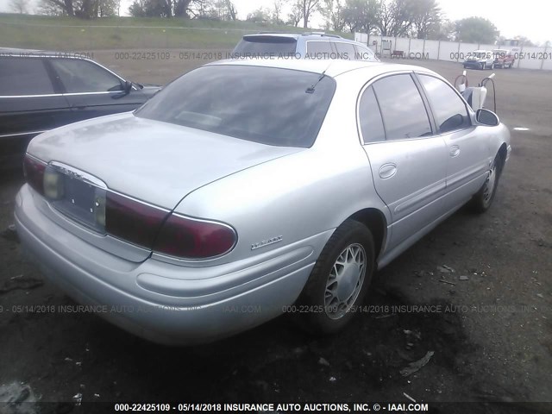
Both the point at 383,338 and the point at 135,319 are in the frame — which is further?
the point at 383,338

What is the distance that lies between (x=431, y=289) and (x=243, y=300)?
6.26ft

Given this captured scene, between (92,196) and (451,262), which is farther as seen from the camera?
(451,262)

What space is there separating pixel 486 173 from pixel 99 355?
12.3 ft

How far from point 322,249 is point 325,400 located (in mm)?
766

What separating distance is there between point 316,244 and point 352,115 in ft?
2.90

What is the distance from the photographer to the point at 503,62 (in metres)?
42.4

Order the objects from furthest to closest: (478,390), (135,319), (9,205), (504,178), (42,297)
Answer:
(504,178) > (9,205) > (42,297) > (478,390) > (135,319)

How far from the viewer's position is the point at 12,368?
247cm

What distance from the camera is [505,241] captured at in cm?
432

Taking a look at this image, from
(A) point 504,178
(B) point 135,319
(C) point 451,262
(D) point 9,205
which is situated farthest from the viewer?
(A) point 504,178

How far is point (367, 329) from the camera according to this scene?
2.94 meters

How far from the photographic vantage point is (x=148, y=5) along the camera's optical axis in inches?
2237

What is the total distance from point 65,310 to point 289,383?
5.06 ft

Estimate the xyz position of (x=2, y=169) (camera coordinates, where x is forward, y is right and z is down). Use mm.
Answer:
(5082, -3012, -413)

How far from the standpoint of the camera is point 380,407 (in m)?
2.32

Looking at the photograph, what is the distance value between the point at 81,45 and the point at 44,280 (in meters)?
29.0

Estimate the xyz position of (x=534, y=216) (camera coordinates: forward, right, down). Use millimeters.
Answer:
(4902, 2740, 105)

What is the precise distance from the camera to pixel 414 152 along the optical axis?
10.3ft

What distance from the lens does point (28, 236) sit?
2.59 m

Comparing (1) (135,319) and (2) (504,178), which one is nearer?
(1) (135,319)

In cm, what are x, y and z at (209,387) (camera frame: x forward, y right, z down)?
(240, -35, 94)

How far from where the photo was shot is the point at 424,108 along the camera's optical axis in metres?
3.53
